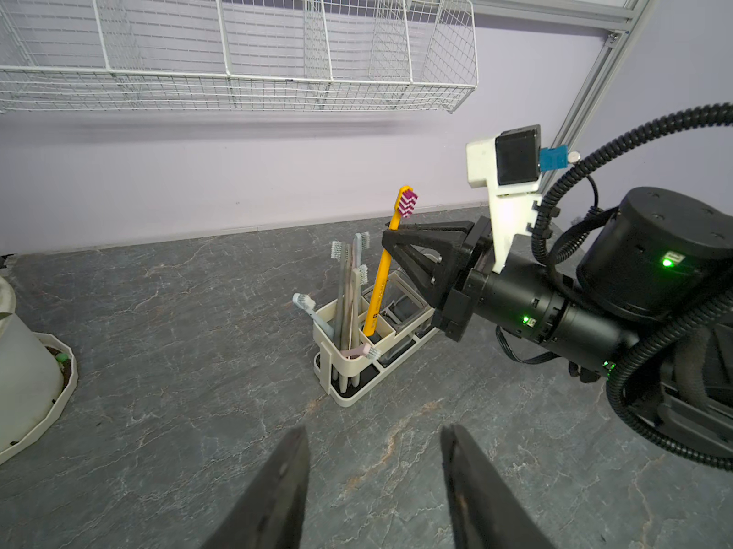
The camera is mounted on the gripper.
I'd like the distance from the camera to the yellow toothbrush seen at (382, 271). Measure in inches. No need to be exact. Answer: 12 in.
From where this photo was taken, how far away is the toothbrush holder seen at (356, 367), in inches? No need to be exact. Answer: 14 in.
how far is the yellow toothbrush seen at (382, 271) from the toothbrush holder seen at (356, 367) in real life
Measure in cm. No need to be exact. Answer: 11 cm.
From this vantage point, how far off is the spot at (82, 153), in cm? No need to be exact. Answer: 48 cm.
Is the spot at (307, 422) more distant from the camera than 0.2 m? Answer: Yep.
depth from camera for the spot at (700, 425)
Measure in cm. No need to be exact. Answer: 18 cm.
